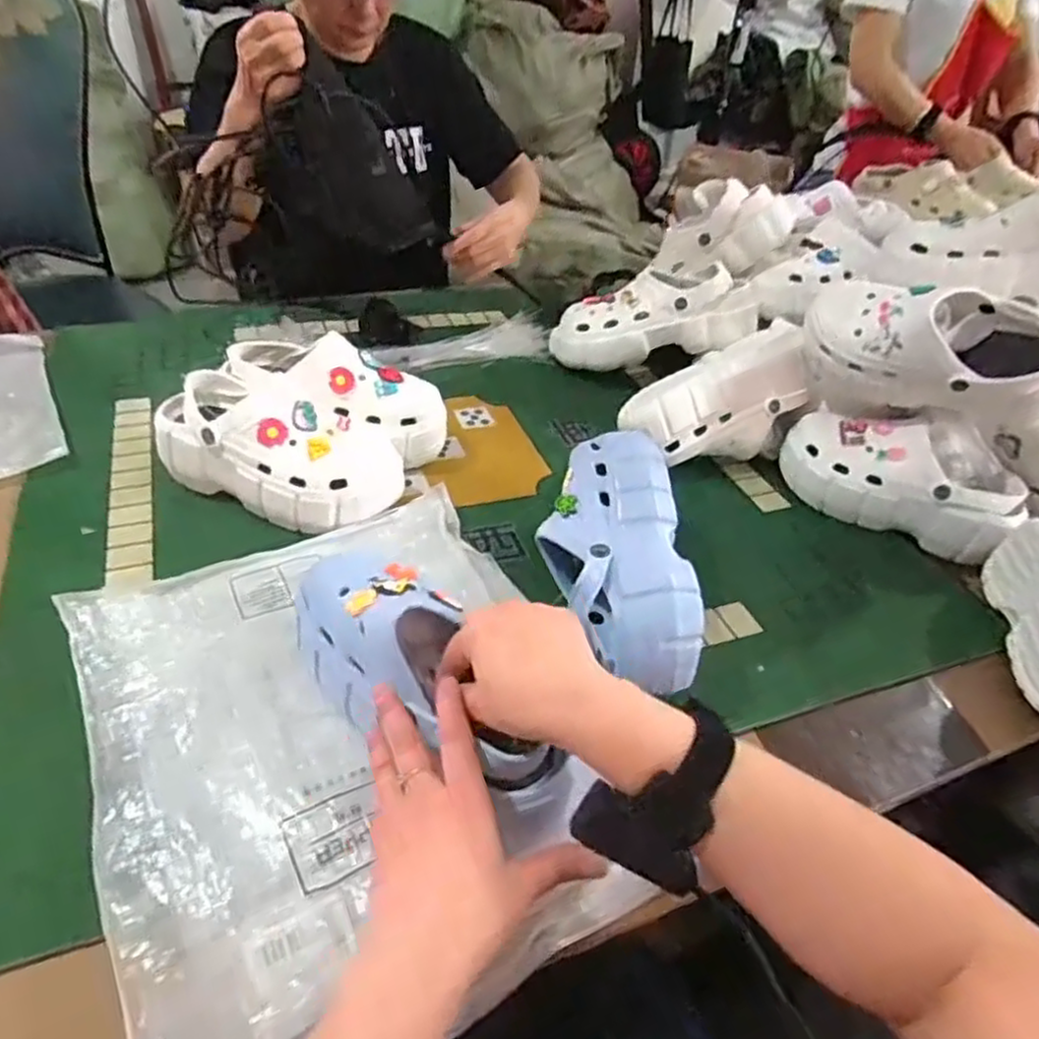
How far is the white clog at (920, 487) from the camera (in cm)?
78.1
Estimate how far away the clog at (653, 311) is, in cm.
97.3
